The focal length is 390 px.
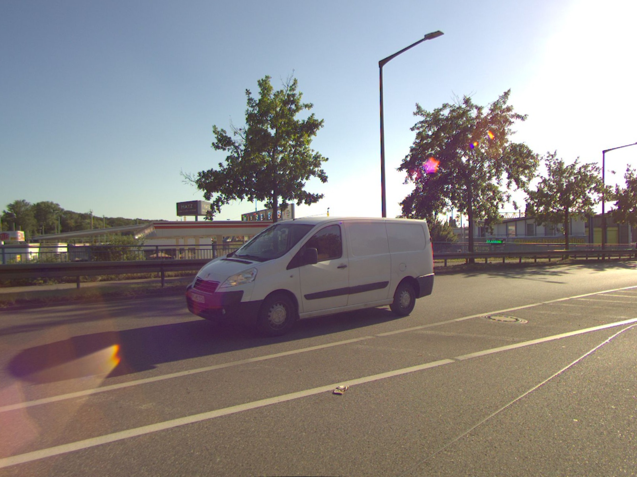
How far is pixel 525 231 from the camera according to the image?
56.1m

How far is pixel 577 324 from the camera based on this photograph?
24.6 ft

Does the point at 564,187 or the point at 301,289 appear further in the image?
the point at 564,187

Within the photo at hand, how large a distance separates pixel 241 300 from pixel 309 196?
8.65m

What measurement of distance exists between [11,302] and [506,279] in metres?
14.9

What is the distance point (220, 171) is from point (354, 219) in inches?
233

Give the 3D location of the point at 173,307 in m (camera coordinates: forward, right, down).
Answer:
(7.94, -2.99, 1.36)

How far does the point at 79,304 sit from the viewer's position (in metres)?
8.03

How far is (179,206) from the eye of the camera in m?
34.9

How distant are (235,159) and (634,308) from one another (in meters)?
11.4

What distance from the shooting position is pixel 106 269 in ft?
29.8

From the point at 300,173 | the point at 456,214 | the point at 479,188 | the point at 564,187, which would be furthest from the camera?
the point at 564,187

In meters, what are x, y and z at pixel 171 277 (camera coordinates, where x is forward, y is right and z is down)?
(13.10, -5.00, 1.26)

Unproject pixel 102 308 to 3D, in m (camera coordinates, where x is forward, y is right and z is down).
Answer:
(7.51, -4.25, 1.32)

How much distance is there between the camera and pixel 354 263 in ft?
23.3

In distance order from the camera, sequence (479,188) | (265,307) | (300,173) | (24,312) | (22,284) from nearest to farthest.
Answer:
(265,307) < (24,312) < (22,284) < (300,173) < (479,188)

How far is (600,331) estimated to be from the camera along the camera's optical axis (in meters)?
6.92

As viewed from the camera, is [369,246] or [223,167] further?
[223,167]

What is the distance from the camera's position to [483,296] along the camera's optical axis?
35.1ft

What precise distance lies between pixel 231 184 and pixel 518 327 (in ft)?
27.7

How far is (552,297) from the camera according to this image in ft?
34.8

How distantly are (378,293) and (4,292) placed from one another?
8767 millimetres

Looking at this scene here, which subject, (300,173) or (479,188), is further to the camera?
(479,188)
